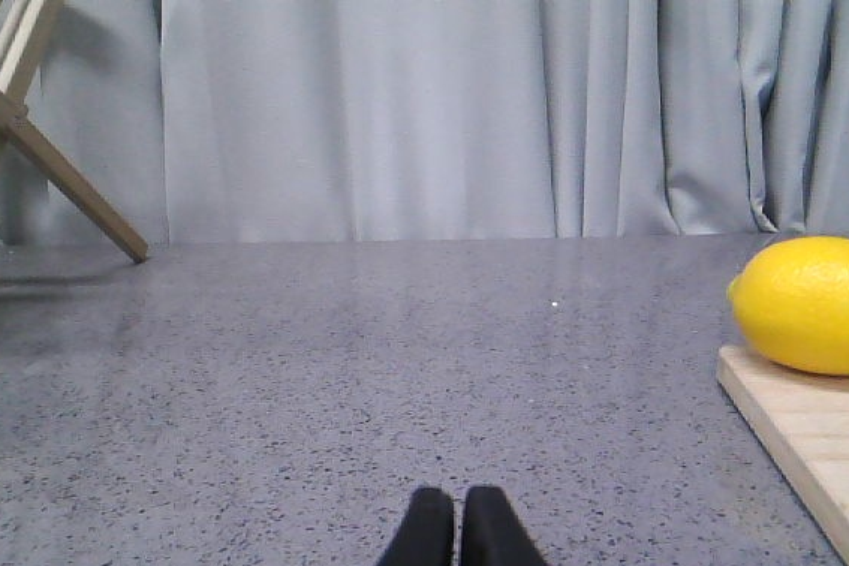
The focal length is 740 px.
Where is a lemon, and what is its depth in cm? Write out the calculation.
Position in the image: (825, 306)
Edges: (832, 237), (832, 373)
Apparent size = 373 - 237 = 136 px
Actual size ≈ 6.3 cm
Depth = focal length · actual size / apparent size = 740 · 6.3 / 136 = 34.3 cm
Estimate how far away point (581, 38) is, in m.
0.650
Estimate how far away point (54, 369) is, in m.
0.436
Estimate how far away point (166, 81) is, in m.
0.667
